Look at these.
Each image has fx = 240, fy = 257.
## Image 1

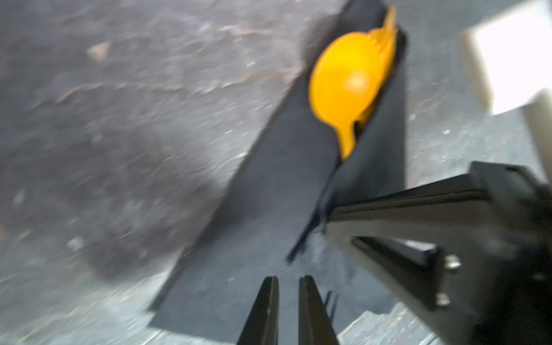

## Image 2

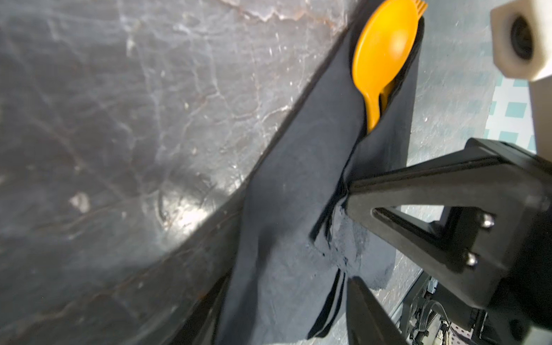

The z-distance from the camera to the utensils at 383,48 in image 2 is 11 centimeters.
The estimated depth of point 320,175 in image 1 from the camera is 14 centimeters.
